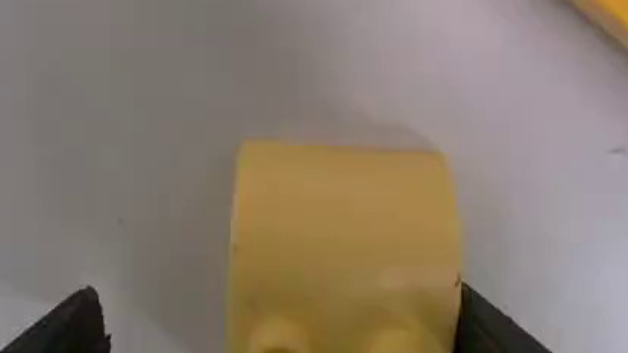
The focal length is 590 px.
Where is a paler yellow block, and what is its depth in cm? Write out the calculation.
Position in the image: (343, 278)
Edges: (227, 300), (456, 309)
Size in pixels = √((456 − 227)² + (309 − 300)²) = 229 px
Real size ≈ 2.9 cm
Depth = focal length × real size ÷ size in pixels = 590 × 2.9 ÷ 229 = 7.5 cm
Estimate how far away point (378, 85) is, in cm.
9.3
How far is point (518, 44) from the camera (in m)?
0.091
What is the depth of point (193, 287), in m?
0.105
